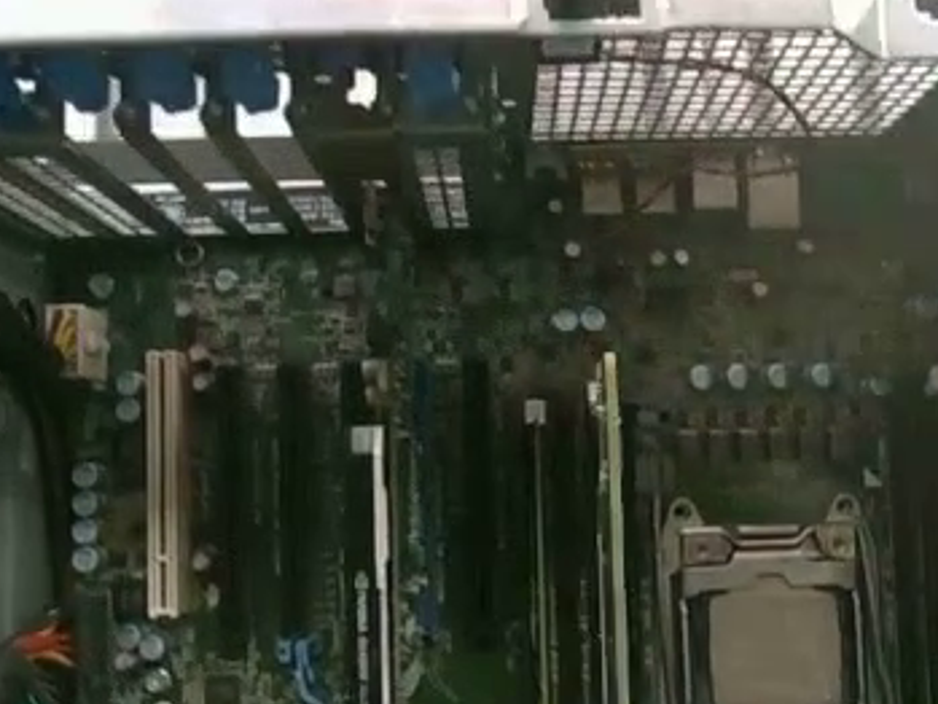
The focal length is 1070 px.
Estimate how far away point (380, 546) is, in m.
0.286
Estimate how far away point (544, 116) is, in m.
0.309
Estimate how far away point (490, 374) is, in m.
0.360
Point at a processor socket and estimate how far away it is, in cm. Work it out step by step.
Pixel: (764, 638)
Edges: (664, 648), (873, 644)
Size in pixels = √((873 - 664)² + (648 - 644)²) = 209 px
Physical size ≈ 7.0 cm
Distance = focal length × physical size / size in pixels = 1070 × 7.0 / 209 = 35.8 cm
